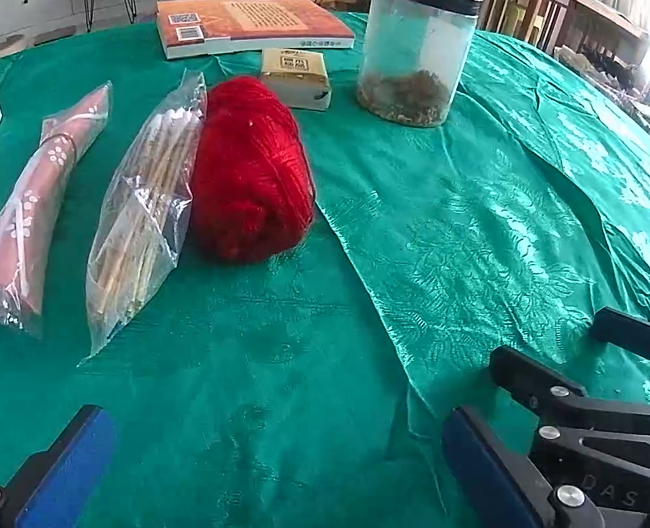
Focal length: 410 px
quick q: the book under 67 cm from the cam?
yes
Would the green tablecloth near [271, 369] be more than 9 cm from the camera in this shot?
yes
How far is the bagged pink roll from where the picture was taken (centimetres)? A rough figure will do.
15 cm
